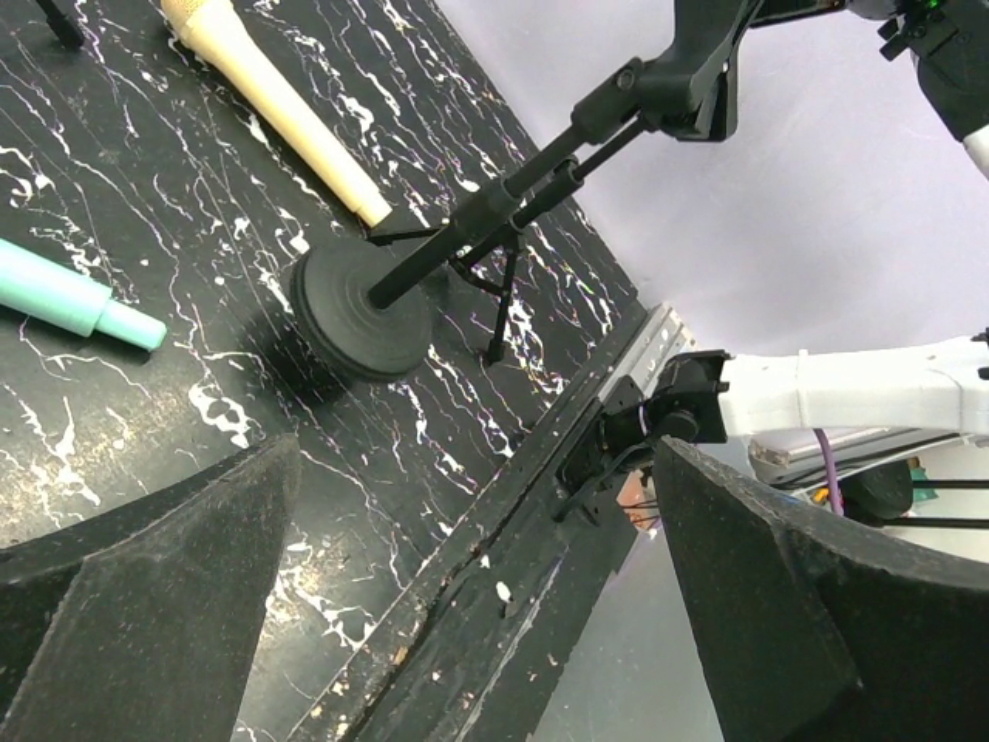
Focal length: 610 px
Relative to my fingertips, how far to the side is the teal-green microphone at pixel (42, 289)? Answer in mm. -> Left 240 mm.
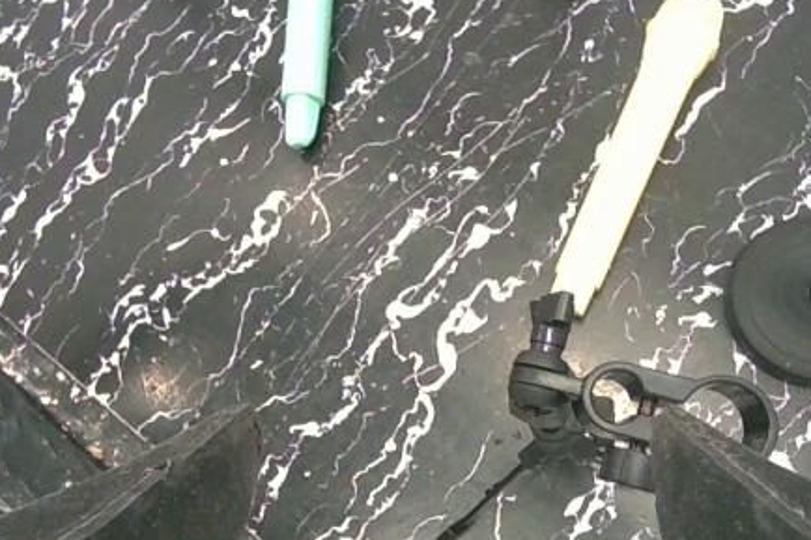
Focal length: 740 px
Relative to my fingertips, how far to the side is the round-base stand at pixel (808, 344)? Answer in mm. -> Right 214 mm.
